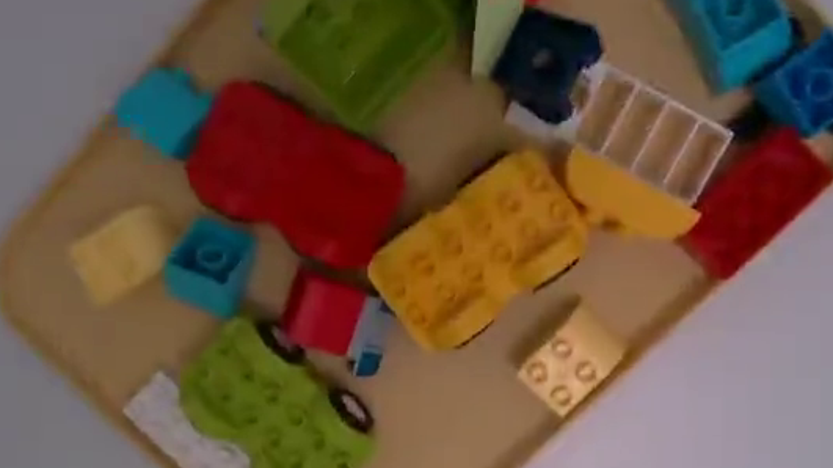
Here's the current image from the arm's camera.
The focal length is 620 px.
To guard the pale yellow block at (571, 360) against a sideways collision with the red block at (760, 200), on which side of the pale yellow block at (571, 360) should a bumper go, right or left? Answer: Right.
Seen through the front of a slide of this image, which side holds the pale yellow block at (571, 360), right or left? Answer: Right.
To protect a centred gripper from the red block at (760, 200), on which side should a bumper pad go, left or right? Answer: Right.
